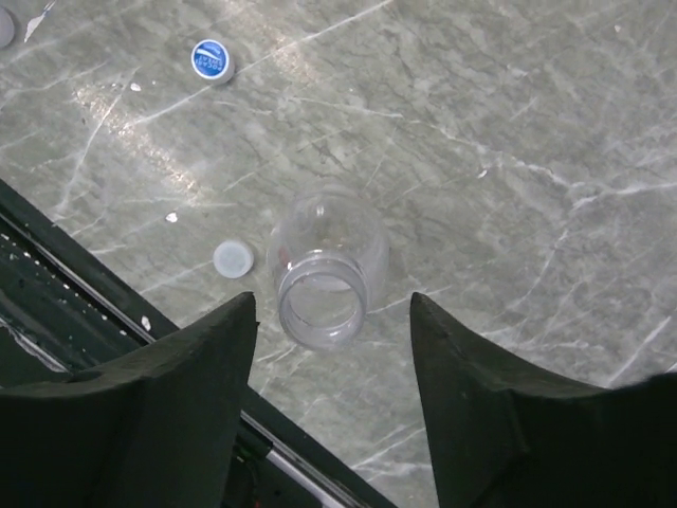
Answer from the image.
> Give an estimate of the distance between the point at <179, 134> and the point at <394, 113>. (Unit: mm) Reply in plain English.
Straight-line distance, the point at <179, 134> to the point at <394, 113>: 176mm.
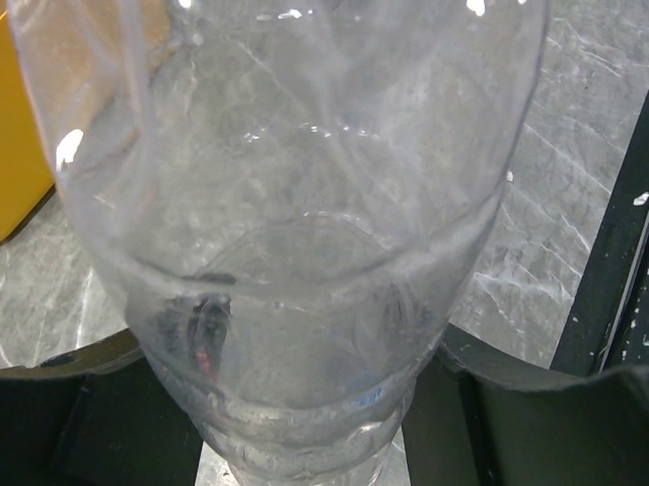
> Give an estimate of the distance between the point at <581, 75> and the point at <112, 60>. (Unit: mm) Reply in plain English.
Straight-line distance, the point at <581, 75> to the point at <112, 60>: 384mm.
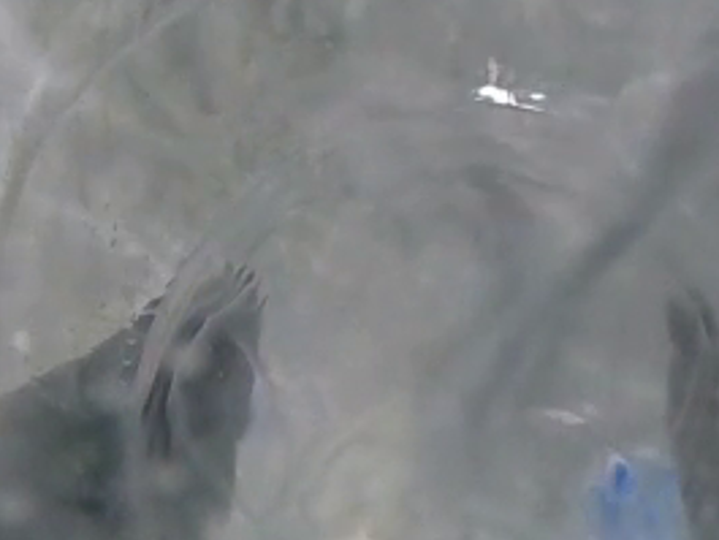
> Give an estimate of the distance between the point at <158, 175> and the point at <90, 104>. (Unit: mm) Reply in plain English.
Straight-line distance, the point at <158, 175> to the point at <90, 104>: 27mm.
